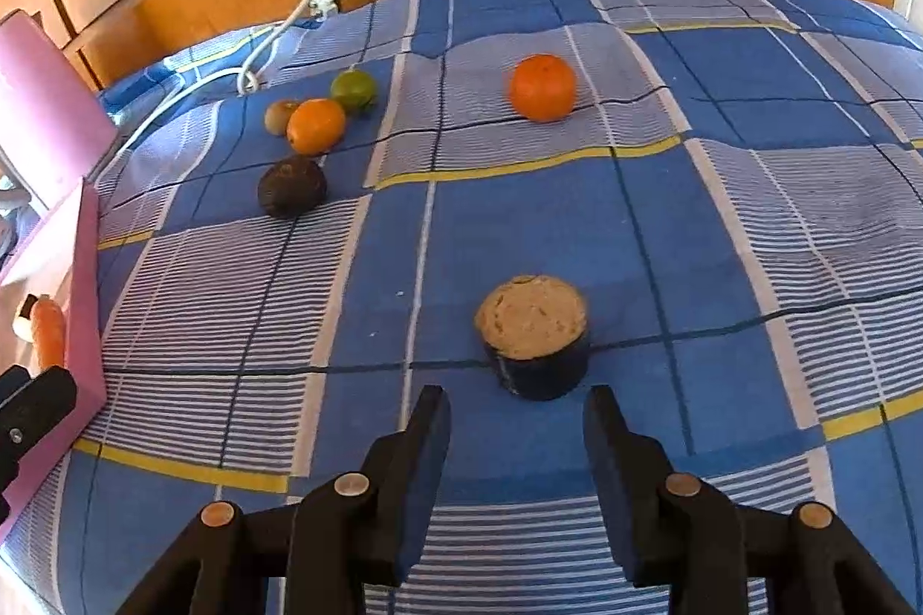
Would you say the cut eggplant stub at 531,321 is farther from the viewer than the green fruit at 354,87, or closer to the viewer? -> closer
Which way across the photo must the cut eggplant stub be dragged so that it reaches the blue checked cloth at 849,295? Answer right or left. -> right
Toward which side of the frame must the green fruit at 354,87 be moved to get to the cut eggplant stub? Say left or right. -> right
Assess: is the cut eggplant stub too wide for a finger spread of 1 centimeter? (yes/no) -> Yes.
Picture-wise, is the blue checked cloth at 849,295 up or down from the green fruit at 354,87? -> down
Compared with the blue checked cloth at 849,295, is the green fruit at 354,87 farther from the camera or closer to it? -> farther
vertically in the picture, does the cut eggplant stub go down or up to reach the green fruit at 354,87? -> up
